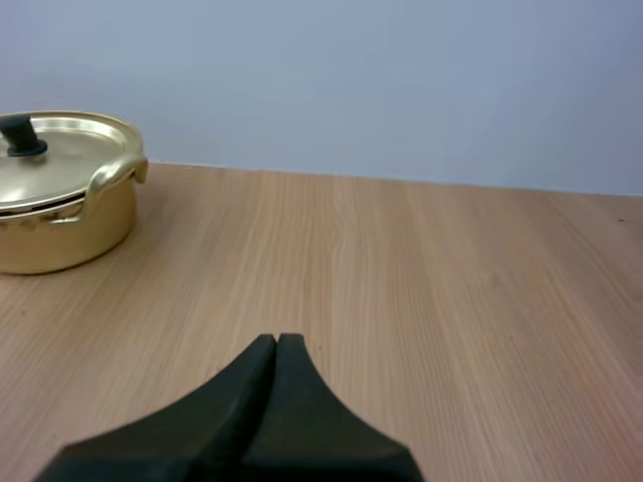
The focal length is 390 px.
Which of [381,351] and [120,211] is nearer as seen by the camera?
[381,351]

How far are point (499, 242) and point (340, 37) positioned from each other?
0.245 meters

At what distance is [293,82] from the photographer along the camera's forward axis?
0.398 meters

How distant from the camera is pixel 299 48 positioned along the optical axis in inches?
14.79

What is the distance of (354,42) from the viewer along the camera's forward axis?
37.0 cm

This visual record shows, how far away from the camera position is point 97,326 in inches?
10.24

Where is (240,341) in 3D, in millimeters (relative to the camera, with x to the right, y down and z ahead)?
(-56, 65, 260)

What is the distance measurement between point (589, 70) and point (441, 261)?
0.248 meters

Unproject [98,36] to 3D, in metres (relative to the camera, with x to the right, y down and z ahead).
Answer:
(-0.219, -0.204, 0.376)

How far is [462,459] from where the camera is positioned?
212mm

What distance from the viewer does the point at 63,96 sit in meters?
0.418

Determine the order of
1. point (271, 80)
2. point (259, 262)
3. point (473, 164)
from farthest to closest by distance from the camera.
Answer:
point (473, 164)
point (271, 80)
point (259, 262)

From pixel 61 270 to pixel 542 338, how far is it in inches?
14.24

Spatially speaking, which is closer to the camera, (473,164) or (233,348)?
(233,348)

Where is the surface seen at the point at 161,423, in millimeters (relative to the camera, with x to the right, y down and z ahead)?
(-26, 28, 61)

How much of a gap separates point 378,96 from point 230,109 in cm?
15.8

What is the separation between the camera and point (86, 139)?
1.023 ft

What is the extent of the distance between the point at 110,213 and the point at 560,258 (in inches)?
15.38

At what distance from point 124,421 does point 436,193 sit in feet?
1.134

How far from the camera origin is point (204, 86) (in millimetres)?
404

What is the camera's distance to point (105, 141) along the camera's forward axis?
1.023ft

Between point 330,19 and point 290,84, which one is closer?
point 330,19

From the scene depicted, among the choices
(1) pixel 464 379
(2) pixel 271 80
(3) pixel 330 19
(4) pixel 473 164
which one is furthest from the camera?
(4) pixel 473 164
